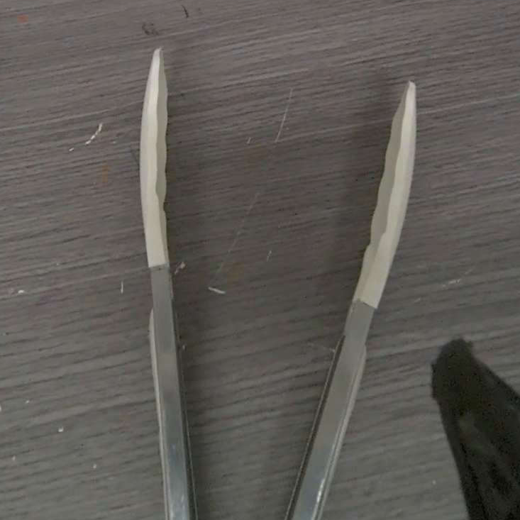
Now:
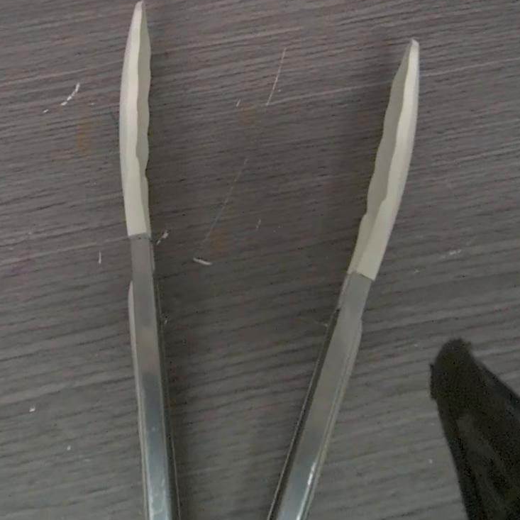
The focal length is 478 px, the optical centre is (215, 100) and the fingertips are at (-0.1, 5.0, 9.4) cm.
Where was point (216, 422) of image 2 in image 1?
[231, 443]
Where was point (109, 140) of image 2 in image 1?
[130, 176]
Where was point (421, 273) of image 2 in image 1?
[422, 301]
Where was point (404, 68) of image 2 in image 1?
[402, 108]
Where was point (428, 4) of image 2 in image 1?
[425, 45]
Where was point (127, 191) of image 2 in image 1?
[147, 225]
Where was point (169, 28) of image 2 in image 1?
[184, 71]
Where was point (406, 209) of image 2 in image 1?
[407, 240]
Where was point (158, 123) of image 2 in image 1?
[175, 160]
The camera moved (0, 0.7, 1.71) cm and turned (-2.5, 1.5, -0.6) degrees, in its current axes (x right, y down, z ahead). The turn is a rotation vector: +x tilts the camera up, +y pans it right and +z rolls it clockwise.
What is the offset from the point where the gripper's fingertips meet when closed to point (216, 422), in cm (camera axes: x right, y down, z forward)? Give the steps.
Match in image 1: (231, 443)
Lens distortion: small, but non-square pixels can throw off triangulation
Depth: about 16.8 cm
Right of the camera: about 0.1 cm
Down from the camera: about 10.6 cm
From the fingertips = (right, down, depth) - fingertips = (0.1, 10.6, 16.8) - (-0.1, 5.0, 9.4) = (0.2, 5.6, 7.4) cm
Would closing now pinch that exact spot? no
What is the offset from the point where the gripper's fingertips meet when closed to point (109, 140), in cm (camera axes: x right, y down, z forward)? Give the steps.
Match in image 1: (130, 176)
Lens distortion: small, but non-square pixels can throw off triangulation
Depth: about 20.5 cm
Right of the camera = (x - centre x) * depth / focal length = (109 - 215) * 20.5 / 478 = -4.5 cm
Down from the camera = (y - centre y) * depth / focal length = (140 - 100) * 20.5 / 478 = 1.7 cm
From the fingertips = (right, down, depth) - fingertips = (-4.5, 1.7, 20.5) - (-0.1, 5.0, 9.4) = (-4.4, -3.3, 11.1) cm
Would closing now pinch that exact spot? no
